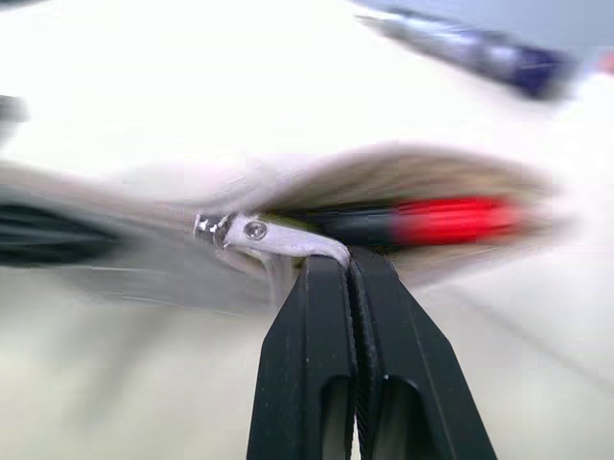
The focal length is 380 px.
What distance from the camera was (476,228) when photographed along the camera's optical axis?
11.0 cm

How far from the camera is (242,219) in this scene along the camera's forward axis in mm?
97

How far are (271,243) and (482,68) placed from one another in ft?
1.551

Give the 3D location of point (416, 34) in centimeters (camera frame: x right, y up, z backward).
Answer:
(14.8, 25.1, -48.5)

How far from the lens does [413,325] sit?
0.065 meters

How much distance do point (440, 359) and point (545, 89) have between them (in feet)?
1.536

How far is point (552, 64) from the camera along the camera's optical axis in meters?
0.406

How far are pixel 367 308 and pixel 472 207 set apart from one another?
0.059 metres

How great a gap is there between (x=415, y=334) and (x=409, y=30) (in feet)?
1.715

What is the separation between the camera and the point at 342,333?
0.207 feet

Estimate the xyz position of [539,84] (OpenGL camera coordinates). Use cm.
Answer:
(26.5, 16.2, -41.8)

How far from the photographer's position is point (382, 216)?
10.8 cm

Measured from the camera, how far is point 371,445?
65 millimetres

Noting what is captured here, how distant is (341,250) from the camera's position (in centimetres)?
8.8

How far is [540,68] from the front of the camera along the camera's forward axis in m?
0.411

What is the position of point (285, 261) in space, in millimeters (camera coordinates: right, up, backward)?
(-4, -8, -98)
